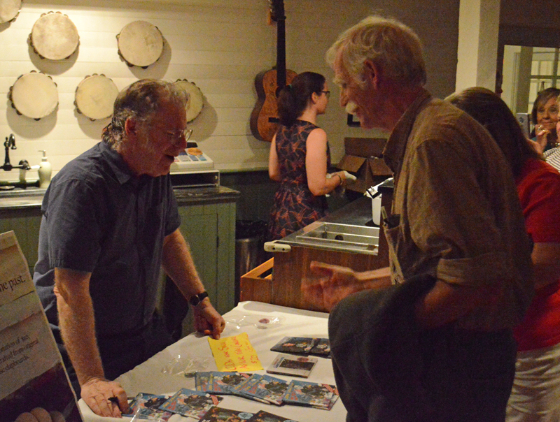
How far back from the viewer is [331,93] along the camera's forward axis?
5.55 m

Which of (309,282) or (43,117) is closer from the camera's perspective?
(309,282)

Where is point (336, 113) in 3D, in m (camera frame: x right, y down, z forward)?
(0.59, -1.02, 5.61)

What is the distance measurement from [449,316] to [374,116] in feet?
1.63

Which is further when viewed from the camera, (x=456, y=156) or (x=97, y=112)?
(x=97, y=112)

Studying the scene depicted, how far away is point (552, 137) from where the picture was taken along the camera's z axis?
12.5 ft

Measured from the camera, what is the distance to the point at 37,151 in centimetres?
433

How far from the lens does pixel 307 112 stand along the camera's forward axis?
3.63 metres

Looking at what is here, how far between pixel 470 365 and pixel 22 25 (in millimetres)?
4292

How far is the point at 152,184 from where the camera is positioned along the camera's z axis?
2.00m

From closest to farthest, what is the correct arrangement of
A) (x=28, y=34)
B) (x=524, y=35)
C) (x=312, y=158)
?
(x=312, y=158) → (x=28, y=34) → (x=524, y=35)

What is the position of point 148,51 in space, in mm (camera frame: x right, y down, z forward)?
(-1126, -1372, 4617)

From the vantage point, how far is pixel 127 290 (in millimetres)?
1885

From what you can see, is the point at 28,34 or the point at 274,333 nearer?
the point at 274,333

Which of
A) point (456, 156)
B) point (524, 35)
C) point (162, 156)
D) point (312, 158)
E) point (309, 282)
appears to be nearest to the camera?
point (456, 156)

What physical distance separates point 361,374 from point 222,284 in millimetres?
3083

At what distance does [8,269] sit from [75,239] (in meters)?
0.73

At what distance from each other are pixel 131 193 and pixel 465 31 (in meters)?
2.82

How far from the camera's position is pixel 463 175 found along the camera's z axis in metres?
1.02

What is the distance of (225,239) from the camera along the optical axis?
410 cm

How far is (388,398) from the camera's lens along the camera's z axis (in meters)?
1.07

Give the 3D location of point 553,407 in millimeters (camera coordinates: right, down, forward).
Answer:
(847, 610, 1667)

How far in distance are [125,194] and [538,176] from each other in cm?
131
